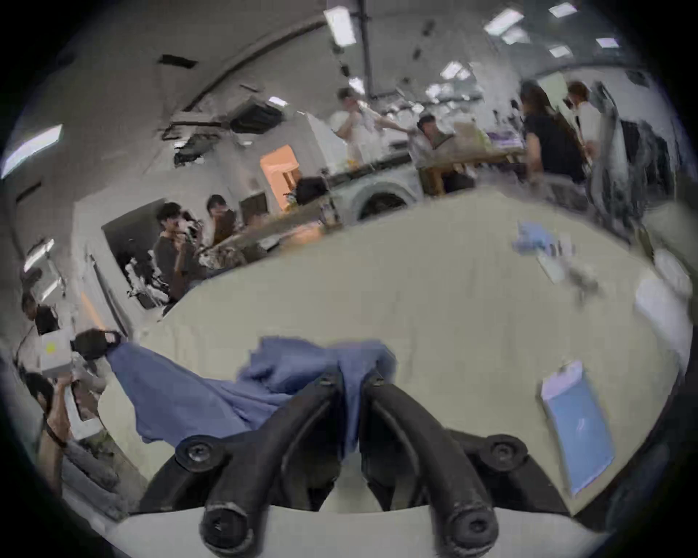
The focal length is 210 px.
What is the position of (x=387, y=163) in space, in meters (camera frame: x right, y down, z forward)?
(0.241, -0.728, 1.151)

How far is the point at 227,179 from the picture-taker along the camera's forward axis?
5075 millimetres

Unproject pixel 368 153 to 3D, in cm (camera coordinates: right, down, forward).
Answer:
(13.7, -89.7, 129.9)

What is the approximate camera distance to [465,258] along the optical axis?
0.432 meters

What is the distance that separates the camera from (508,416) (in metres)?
0.149

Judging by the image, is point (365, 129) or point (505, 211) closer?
point (505, 211)

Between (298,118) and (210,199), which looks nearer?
(210,199)

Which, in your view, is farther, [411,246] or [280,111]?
[280,111]

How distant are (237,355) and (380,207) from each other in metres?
1.220

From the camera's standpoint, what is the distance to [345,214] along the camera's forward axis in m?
1.346

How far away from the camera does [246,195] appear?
17.657 feet

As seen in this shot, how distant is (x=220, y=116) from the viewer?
3706 millimetres

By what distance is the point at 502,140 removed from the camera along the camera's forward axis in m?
1.130

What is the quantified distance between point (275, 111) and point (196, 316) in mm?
6170

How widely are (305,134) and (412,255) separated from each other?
6.288 metres

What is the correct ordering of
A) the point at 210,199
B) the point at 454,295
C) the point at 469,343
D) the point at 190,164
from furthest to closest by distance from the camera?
the point at 190,164 → the point at 210,199 → the point at 454,295 → the point at 469,343

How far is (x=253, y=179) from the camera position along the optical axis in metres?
5.572

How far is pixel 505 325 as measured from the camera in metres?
0.249

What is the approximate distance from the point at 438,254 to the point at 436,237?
0.367 ft

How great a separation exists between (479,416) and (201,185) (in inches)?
260.79

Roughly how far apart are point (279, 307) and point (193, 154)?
653.6 centimetres

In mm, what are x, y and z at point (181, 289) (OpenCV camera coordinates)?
(-1429, 88, 1391)

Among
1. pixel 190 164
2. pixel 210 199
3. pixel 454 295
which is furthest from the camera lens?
pixel 190 164
